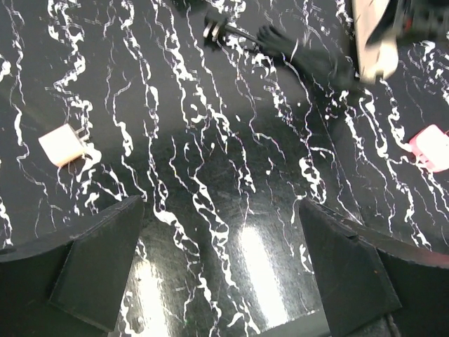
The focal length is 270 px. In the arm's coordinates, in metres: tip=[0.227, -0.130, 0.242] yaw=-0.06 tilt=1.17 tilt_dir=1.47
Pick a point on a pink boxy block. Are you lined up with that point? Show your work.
Pink boxy block: at (429, 144)
Going straight down, the gripper lands at: (207, 236)
Gap right in the image ≈ 0.338 m
Gap up in the image ≈ 0.141 m
Image right, in the arm's axes = (cos(yaw), sin(yaw)) = (cos(-0.06), sin(-0.06)) = (0.998, -0.060)
Image up, in the arm's axes = (-sin(yaw), cos(yaw)) = (0.060, 0.998)
Move = gap right × image right + gap up × image up = 0.338 × (0.998, -0.060) + 0.141 × (0.060, 0.998) = (0.346, 0.120) m
Target = tip + move = (0.227, -0.130) + (0.346, 0.120) = (0.573, -0.010) m
Distance to move = √(0.346² + 0.120²) = 0.366 m
Lined up (within 0.02 m)? 0.366 ≥ 0.02, so no
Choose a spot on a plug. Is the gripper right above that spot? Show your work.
Plug: at (63, 147)
Going straight down, the gripper lands at: (207, 236)
Gap right in the image ≈ -0.195 m
Gap up in the image ≈ 0.109 m
Image right, in the arm's axes = (cos(yaw), sin(yaw)) = (cos(-0.06), sin(-0.06)) = (0.998, -0.060)
Image up, in the arm's axes = (-sin(yaw), cos(yaw)) = (0.060, 0.998)
Move = gap right × image right + gap up × image up = -0.195 × (0.998, -0.060) + 0.109 × (0.060, 0.998) = (-0.188, 0.120) m
Target = tip + move = (0.227, -0.130) + (-0.188, 0.120) = (0.039, -0.010) m
Distance to move = √((-0.188)² + 0.120²) = 0.223 m
Lined up (within 0.02 m)? 0.223 ≥ 0.02, so no
